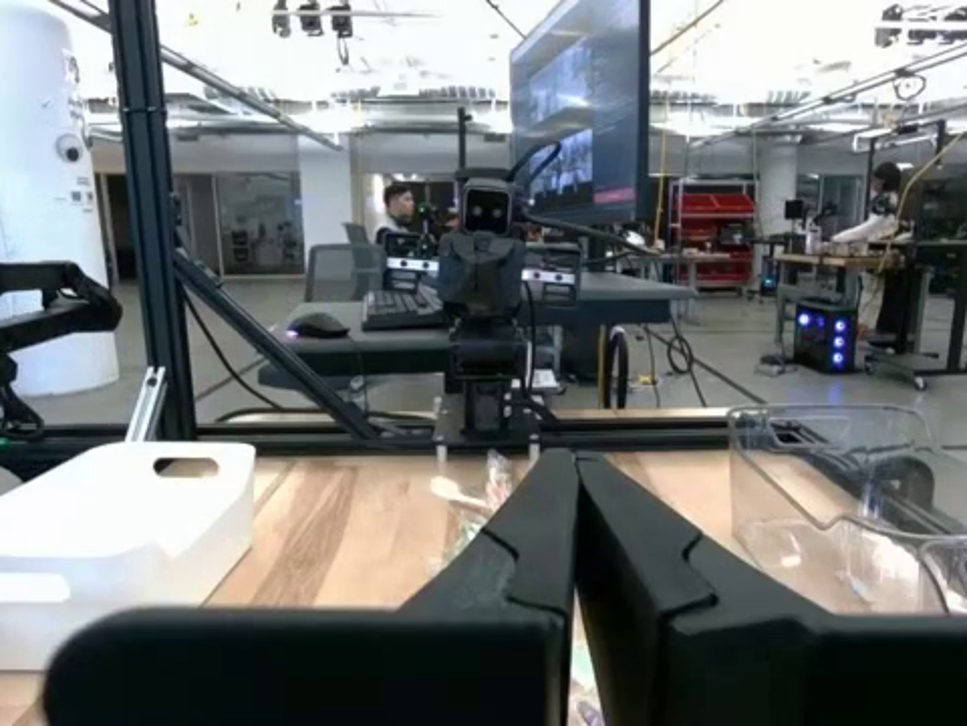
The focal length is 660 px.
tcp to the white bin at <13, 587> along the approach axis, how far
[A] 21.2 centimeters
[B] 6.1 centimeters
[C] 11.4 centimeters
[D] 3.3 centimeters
A
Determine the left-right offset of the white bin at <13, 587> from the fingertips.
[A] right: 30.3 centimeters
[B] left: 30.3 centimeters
B
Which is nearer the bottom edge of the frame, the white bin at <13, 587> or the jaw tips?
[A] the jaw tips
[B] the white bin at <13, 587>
B
